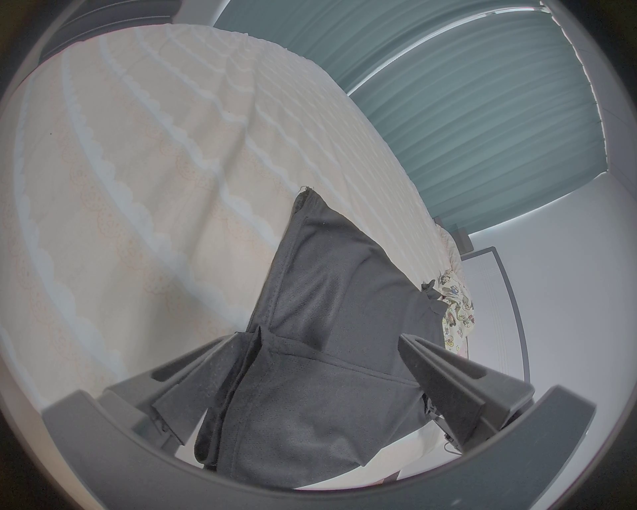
Operator: How far back from the lens is the spot at (369,126), in millimeters? Digits only.
Robot: 803
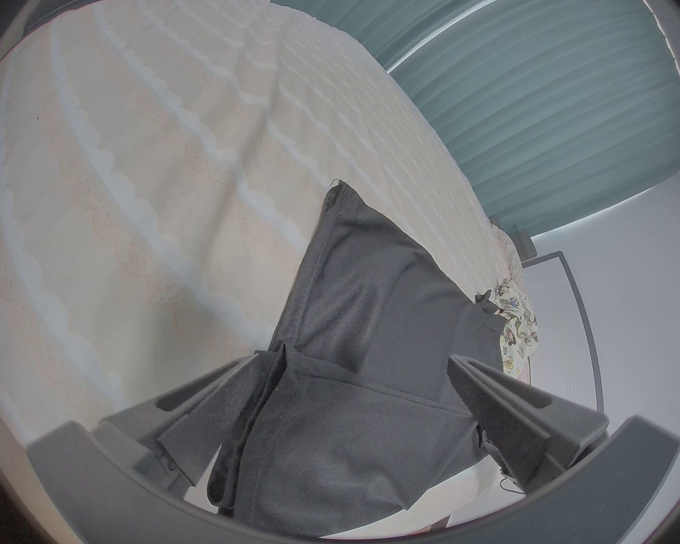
Operator: How far back from the lens is the spot at (373,209), in millimeters? Digits only.
Robot: 213
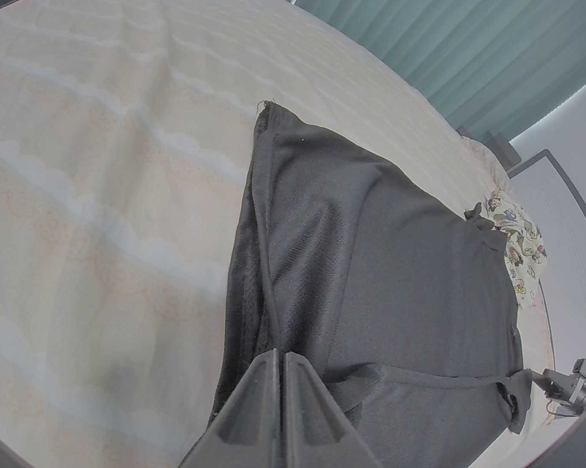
Operator: How far back from the lens is the spot at (170,76), in millimeters? Digits only.
Robot: 160
